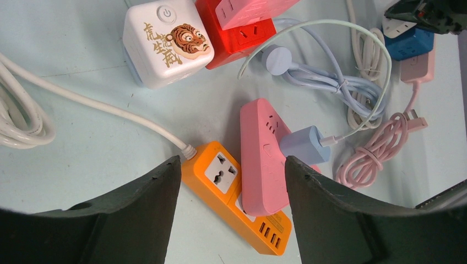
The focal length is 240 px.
If I nudge the blue cube socket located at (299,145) away from the plug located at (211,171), which way does it travel in the photo, right or left?

Right.

Assuming the lens faces south, is the blue cube socket east or west of the plug?

West.

